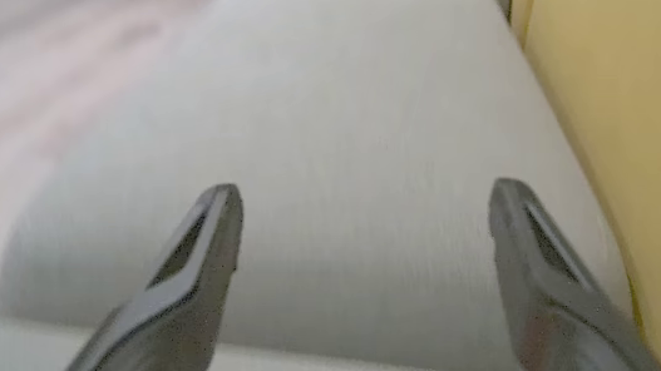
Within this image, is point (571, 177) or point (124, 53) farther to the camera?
point (124, 53)

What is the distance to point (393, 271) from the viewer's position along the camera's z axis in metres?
0.500

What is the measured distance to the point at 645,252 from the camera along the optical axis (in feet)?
1.758

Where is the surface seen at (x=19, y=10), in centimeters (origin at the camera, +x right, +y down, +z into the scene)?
(-105.4, -59.5, 209.6)

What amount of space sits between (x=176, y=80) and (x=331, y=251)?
35.2cm

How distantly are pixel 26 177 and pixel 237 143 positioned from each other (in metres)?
0.778

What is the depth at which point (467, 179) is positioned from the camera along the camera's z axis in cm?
57.9

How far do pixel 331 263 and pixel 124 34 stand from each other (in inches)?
65.39

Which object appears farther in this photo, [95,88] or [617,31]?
[95,88]

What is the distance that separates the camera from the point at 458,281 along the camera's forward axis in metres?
0.497

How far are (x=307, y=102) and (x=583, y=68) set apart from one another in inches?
15.88

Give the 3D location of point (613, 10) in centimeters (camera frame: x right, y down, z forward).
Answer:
(34.4, -21.3, 72.4)

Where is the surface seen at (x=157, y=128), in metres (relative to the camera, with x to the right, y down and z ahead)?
(-0.178, -0.059, 0.641)

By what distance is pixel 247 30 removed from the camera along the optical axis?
89.9cm

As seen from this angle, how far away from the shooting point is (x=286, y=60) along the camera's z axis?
795 mm

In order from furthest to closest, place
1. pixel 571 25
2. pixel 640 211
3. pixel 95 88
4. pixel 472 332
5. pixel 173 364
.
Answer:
pixel 95 88, pixel 571 25, pixel 640 211, pixel 472 332, pixel 173 364

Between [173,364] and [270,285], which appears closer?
[173,364]

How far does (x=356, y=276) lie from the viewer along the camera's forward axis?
0.500 m

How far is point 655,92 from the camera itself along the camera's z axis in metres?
0.561

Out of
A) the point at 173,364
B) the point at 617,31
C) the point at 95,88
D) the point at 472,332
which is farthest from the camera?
the point at 95,88

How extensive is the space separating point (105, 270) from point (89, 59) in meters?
1.389

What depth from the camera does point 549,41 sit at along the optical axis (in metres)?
1.085

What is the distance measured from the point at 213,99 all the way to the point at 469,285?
0.361 metres
